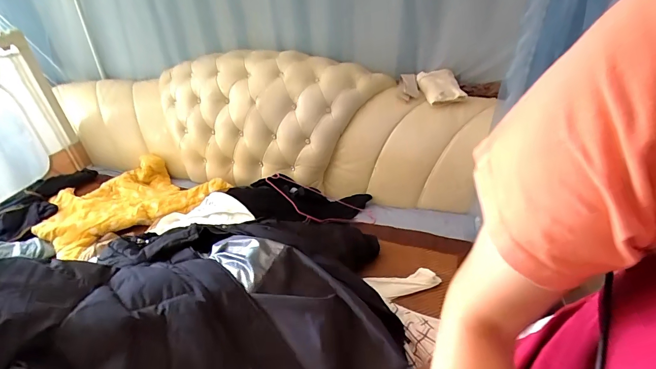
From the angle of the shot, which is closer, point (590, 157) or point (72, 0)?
point (590, 157)

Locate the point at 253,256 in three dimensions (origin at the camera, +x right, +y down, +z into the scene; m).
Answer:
(-0.135, 0.130, 0.635)

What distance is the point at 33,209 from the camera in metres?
1.19

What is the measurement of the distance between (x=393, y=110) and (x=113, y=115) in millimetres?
1085

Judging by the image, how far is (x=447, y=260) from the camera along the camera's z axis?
101.9 cm

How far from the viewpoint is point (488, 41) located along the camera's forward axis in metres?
1.19

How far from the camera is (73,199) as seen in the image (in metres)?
1.24

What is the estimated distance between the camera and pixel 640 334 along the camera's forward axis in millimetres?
229

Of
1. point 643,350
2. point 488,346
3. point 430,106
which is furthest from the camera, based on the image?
point 430,106

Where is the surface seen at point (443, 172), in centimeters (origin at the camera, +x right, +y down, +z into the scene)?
(37.4, -4.0, 114.6)

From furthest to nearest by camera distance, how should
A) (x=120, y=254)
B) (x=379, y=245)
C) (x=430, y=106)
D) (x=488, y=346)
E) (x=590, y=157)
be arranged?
(x=430, y=106)
(x=379, y=245)
(x=120, y=254)
(x=488, y=346)
(x=590, y=157)

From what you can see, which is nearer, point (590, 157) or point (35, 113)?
point (590, 157)

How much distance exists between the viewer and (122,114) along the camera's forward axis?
4.537 ft

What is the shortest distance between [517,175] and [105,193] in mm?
1433

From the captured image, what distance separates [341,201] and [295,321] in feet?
2.31

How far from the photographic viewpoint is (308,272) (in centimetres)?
61.8

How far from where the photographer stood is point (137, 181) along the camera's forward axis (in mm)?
1369

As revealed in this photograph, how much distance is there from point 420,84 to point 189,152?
87.8 cm

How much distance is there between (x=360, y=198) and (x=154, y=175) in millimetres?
818

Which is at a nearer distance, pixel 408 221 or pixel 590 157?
pixel 590 157

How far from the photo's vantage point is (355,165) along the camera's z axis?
120.8 cm

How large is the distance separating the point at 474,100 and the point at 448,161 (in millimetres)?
215

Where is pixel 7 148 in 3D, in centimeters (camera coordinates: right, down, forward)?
(-117.6, -13.1, 129.4)
